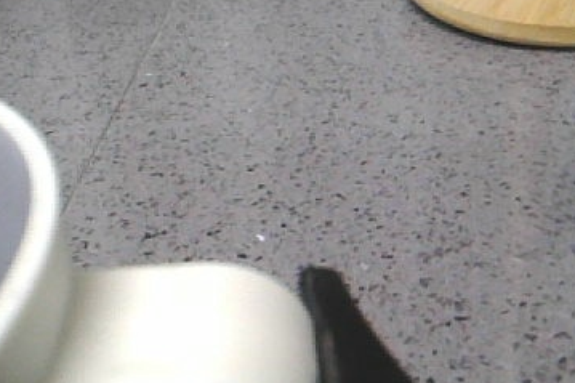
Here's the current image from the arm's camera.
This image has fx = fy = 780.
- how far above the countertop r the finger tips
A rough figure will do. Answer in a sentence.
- I'd estimate 50 millimetres.
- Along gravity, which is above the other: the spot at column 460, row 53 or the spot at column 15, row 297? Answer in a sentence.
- It's the spot at column 15, row 297.
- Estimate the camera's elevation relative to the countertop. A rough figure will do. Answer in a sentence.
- The camera is at 136 millimetres.
